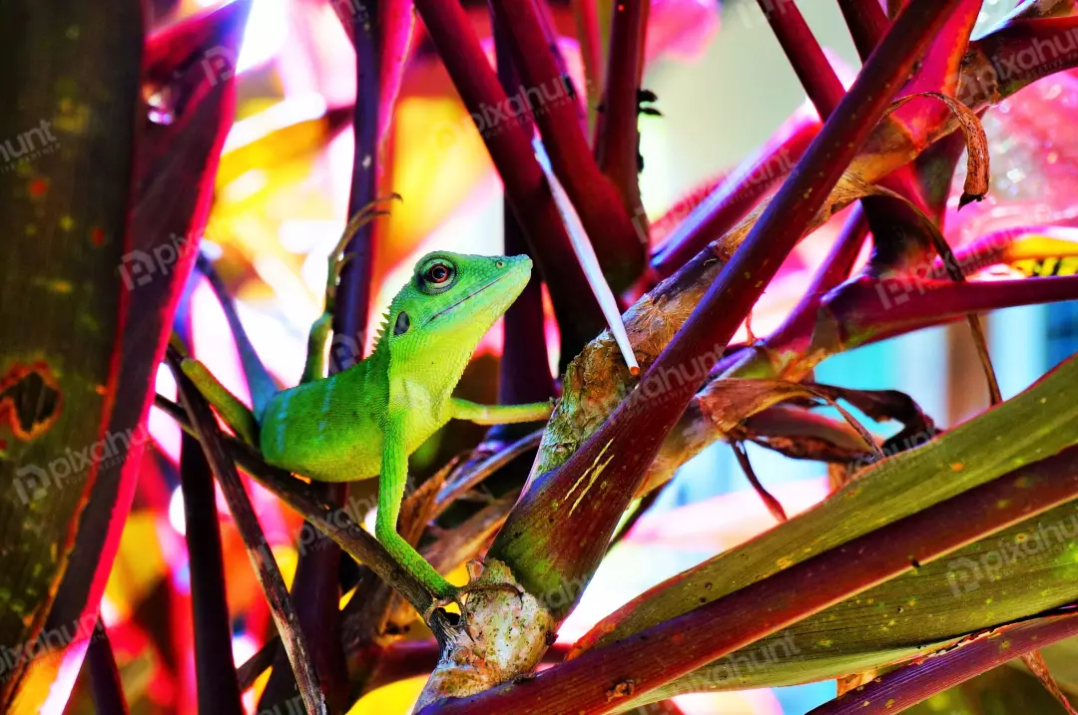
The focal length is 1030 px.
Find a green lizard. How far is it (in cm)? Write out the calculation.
Location: (386, 393)
Endpoints: (305, 474), (519, 257)
Size in the image = sqrt((519 - 305)**2 + (474 - 257)**2) = 305 px
True size ~ 7.5 cm
Depth = focal length * true size / size in the image = 1030 * 7.5 / 305 = 25.3 cm
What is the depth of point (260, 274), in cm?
34.8
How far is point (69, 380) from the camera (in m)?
0.161
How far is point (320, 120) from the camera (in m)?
0.350
